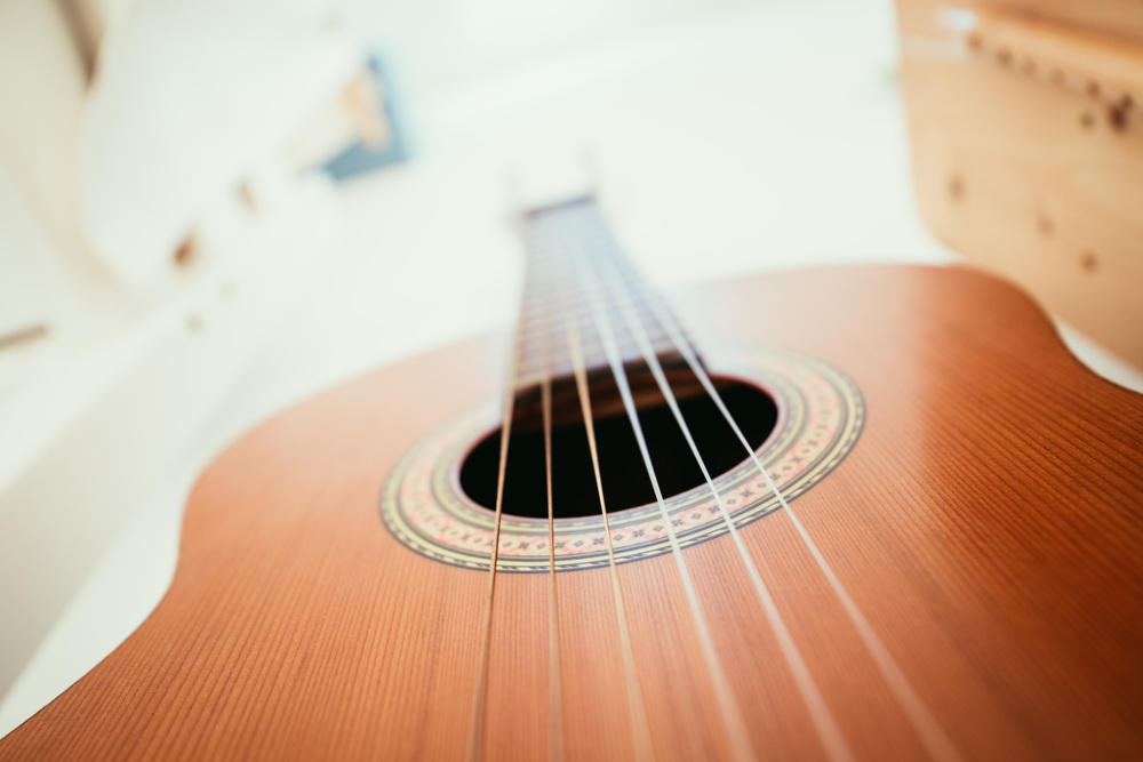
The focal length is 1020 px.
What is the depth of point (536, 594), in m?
0.20
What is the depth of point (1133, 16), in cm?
24.3
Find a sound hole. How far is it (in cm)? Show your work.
Pixel: (614, 449)
Edge pixels: (461, 481), (776, 415)
Size in the image = √((776 - 461)² + (481 - 415)²) = 322 px
Actual size ≈ 8.6 cm
Distance = focal length × actual size / size in the image = 1020 × 8.6 / 322 = 27.2 cm
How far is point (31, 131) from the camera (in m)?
0.34
